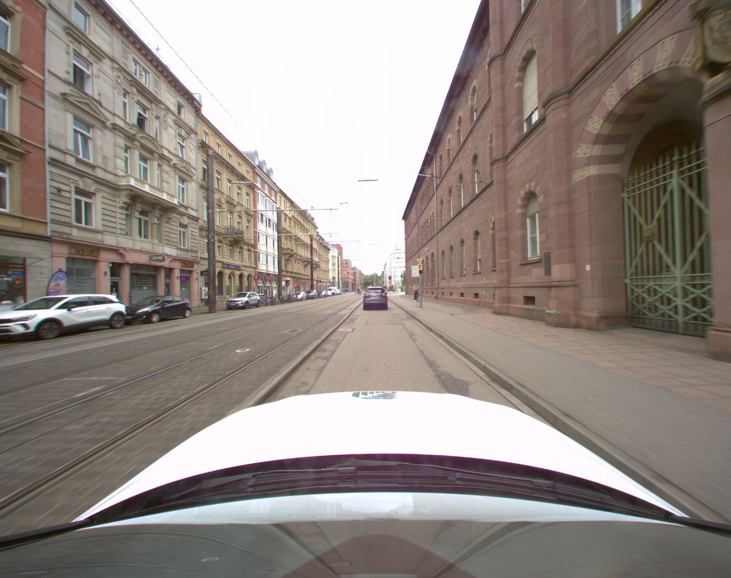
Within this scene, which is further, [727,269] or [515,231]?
[515,231]

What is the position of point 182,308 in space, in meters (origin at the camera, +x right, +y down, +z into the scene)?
(-11.64, 1.30, 16.93)

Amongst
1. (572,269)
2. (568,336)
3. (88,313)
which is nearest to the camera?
(568,336)

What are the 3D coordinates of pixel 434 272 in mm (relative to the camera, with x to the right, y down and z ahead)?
(7999, -1808, 34128)

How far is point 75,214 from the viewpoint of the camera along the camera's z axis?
49.7 ft

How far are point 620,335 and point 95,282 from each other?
24656mm

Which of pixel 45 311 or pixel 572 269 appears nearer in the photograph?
pixel 572 269

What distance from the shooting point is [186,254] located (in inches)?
943

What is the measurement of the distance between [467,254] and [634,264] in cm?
1245

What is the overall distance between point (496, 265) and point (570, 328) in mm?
5454

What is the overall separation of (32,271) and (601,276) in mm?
23406

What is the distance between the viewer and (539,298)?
1038 cm

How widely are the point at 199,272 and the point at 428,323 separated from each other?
2349cm

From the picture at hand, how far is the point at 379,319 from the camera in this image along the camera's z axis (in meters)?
13.8

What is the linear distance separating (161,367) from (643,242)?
11.8m

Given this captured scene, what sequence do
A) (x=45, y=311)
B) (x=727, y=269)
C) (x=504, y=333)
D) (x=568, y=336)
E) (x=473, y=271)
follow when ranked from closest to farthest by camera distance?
(x=727, y=269)
(x=568, y=336)
(x=504, y=333)
(x=45, y=311)
(x=473, y=271)

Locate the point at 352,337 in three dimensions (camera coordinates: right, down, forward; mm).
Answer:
(-581, 1580, 8811)

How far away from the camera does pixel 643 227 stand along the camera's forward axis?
7.23m

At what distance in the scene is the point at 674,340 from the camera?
237 inches

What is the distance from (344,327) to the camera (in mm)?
11027

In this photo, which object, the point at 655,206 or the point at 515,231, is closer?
the point at 655,206

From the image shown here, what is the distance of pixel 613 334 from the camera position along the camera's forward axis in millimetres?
7123

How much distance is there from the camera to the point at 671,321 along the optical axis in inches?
261
